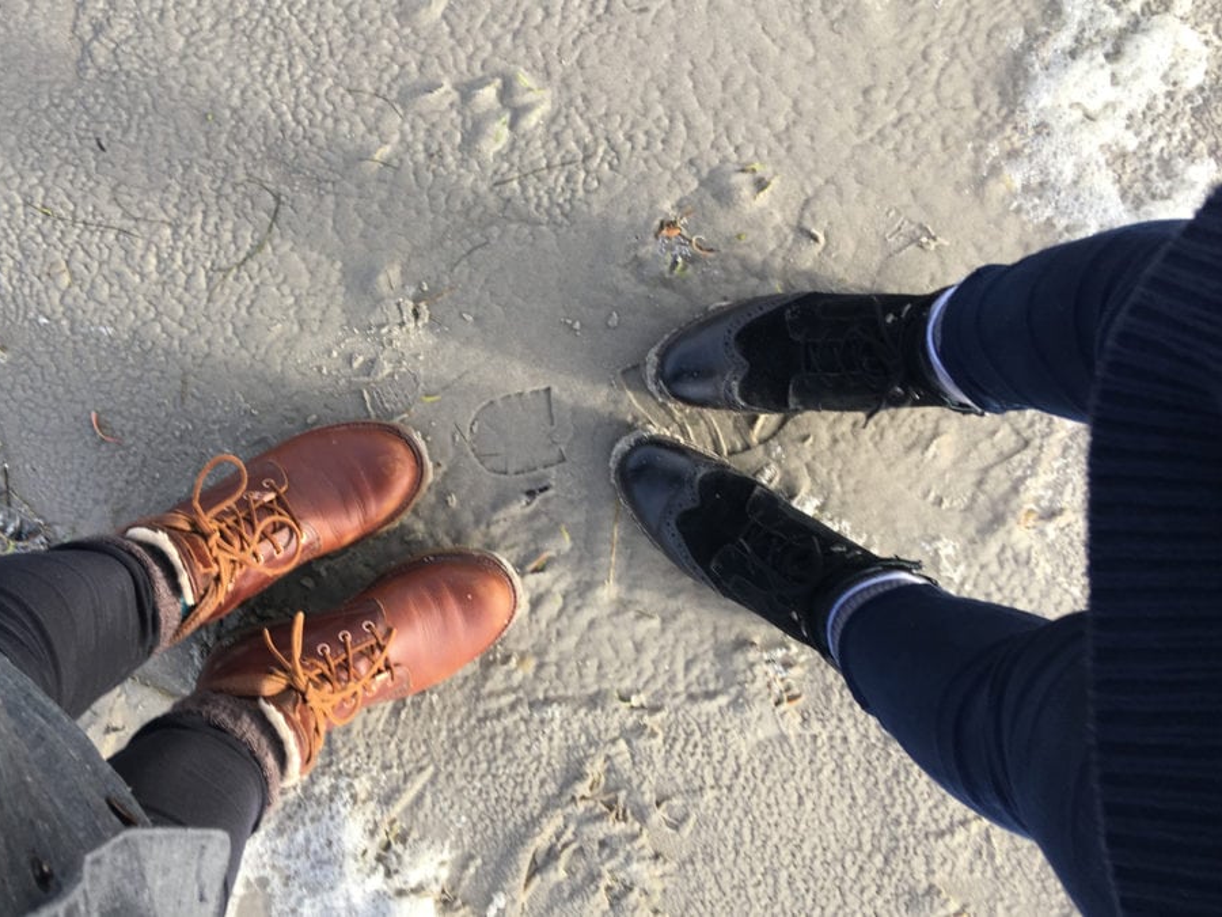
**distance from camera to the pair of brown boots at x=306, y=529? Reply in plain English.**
Its depth is about 37.4 inches.

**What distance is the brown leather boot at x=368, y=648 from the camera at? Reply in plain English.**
About 36.6 inches.

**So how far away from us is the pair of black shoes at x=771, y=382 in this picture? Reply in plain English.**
Somewhere near 35.5 inches.

